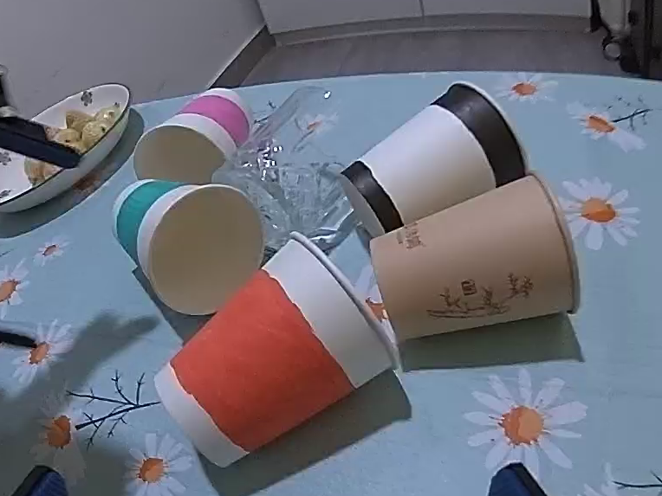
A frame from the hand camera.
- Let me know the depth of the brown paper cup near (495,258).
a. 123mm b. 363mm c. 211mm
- c
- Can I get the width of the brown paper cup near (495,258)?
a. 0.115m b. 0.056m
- b
